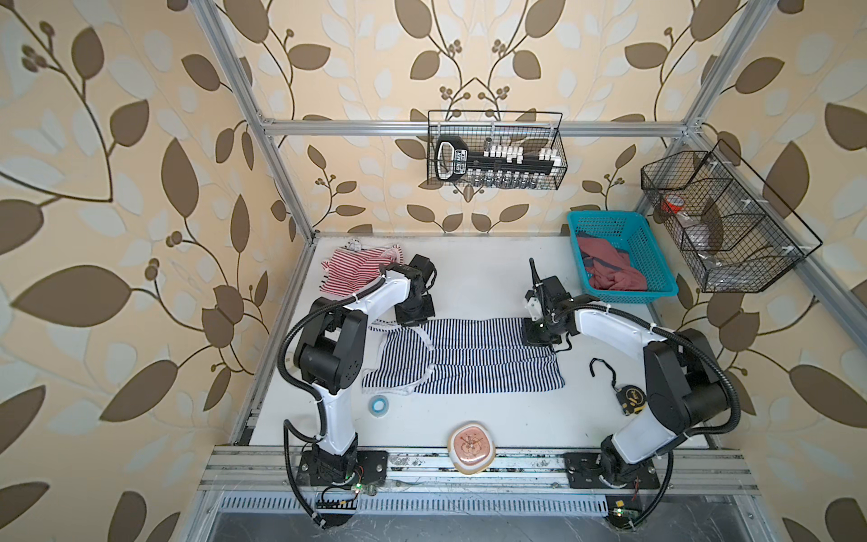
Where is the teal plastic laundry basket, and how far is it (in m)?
(620, 251), 1.164 m
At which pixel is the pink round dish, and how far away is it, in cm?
(472, 448), 76.0 cm
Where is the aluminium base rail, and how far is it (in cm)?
(722, 471), 76.8 cm
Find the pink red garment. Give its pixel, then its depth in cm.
(603, 276), 105.8 cm
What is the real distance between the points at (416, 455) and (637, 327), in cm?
56.9
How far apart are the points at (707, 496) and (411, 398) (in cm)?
72.6
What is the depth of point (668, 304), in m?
1.081
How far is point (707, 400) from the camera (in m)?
0.466
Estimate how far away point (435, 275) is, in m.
0.835
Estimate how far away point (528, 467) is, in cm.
76.8
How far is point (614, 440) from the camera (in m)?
0.653
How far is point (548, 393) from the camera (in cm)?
86.6
